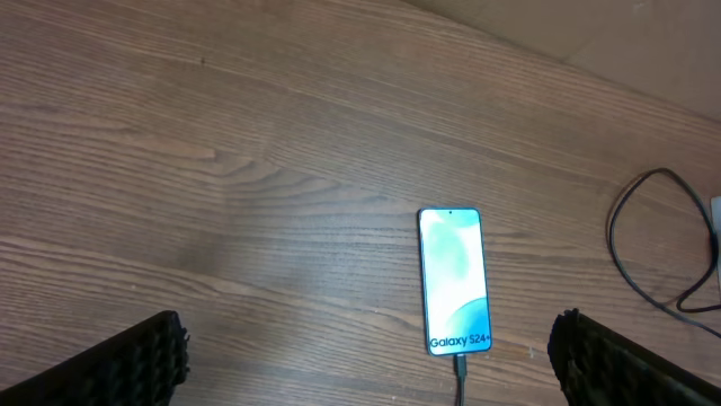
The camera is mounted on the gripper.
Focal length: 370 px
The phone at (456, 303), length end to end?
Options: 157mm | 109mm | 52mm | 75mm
157mm
